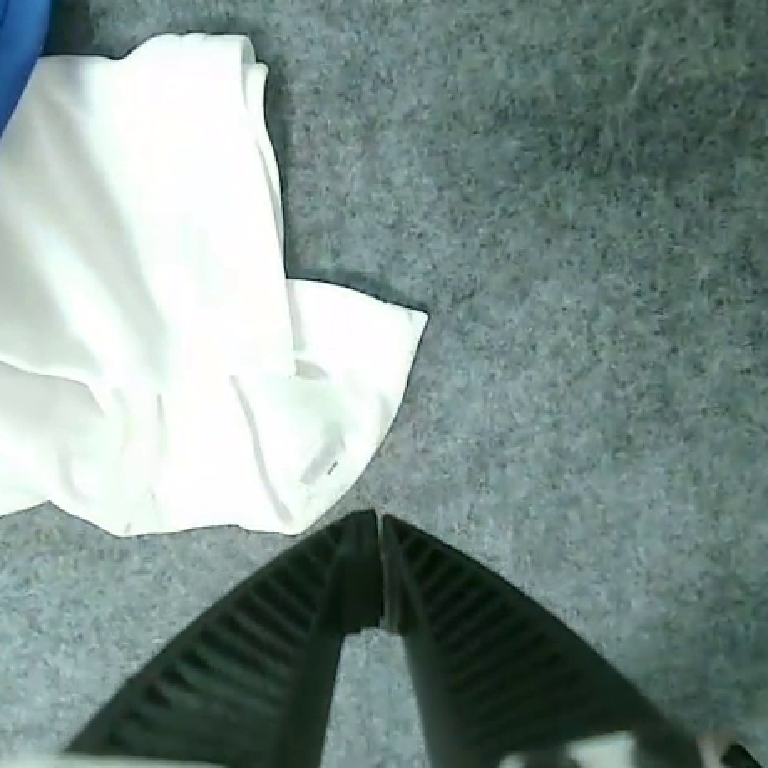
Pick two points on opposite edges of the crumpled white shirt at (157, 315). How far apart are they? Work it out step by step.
Actual span: about 14.0 cm
Edges: (156, 37), (159, 533)
Span in the image = sqrt((159 - 156)^2 + (533 - 37)^2) = 496 px
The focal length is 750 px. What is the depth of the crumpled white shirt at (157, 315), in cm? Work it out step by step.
Distance from the camera = focal length * actual span / span in the image = 750 * 14.0 / 496 = 21.2 cm
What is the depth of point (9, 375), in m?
0.188
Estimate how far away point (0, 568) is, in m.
0.250
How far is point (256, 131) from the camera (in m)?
0.195
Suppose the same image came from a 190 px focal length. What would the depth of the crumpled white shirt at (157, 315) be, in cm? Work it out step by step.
Distance from the camera = focal length * actual span / span in the image = 190 * 14.0 / 496 = 5.4 cm
